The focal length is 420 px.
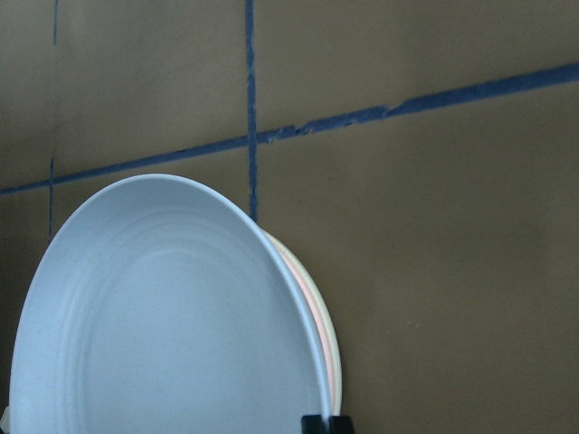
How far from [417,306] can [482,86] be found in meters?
0.140

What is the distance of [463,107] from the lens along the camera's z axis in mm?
255

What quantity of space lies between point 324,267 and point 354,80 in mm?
138

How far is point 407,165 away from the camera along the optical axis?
275 millimetres

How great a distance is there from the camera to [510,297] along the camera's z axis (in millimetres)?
235

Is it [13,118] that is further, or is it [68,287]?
[13,118]

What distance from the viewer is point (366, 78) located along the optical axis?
29.6cm

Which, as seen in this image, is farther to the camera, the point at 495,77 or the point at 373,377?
the point at 373,377

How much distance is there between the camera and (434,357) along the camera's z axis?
259 mm

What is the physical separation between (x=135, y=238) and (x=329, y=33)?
8.43 inches

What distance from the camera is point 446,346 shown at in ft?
0.837

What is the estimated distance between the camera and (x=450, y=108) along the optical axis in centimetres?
25.9

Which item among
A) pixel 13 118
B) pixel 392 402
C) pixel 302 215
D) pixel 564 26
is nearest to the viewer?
pixel 564 26

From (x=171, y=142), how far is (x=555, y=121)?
0.337 metres

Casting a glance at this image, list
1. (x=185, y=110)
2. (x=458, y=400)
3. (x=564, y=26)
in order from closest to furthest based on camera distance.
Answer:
(x=564, y=26) → (x=458, y=400) → (x=185, y=110)

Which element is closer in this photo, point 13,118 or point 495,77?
point 495,77

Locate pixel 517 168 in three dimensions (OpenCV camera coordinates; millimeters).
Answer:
(128, -27, 235)

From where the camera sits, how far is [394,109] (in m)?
0.282

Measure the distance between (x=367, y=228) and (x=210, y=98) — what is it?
207mm

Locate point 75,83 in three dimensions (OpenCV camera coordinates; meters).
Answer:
(-0.293, -0.180, 0.570)

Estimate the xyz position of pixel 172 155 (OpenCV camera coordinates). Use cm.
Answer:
(-12.1, -6.1, 42.9)

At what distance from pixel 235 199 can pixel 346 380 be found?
17.4cm

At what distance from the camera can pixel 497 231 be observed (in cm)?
24.1
